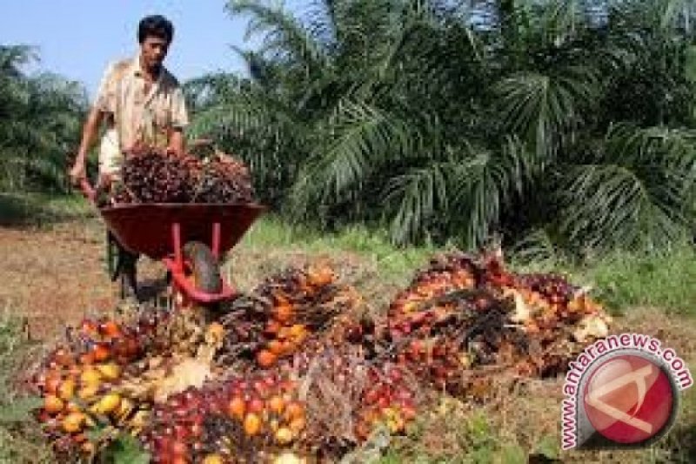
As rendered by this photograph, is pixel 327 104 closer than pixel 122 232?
No

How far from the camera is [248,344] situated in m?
4.09

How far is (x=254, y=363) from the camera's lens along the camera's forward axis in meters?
4.09

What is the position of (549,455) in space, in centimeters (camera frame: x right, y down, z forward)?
(61, 68, 325)

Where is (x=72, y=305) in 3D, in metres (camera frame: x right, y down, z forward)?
(-1.70, 0.46, 6.64)

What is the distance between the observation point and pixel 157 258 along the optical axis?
4961 millimetres

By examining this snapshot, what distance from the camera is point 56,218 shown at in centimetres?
1478

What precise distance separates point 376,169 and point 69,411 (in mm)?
6230

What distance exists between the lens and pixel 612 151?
831 centimetres

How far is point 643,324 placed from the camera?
5.41m

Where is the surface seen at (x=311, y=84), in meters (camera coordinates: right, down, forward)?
(-0.39, -1.58, 11.52)

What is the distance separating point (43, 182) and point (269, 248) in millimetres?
13020

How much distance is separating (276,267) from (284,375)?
3854 mm

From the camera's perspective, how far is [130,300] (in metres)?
5.15

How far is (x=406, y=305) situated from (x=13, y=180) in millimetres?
15595

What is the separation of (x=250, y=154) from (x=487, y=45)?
3354 millimetres

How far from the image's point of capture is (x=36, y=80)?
19.9 m

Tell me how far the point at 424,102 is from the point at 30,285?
146 inches

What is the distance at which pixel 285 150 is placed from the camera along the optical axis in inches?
451

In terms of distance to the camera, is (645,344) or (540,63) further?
(540,63)

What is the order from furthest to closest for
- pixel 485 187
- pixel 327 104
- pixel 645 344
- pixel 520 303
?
pixel 327 104 > pixel 485 187 > pixel 520 303 > pixel 645 344

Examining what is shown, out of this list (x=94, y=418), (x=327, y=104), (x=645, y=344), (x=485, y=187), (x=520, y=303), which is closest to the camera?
(x=645, y=344)

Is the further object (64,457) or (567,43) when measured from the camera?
(567,43)
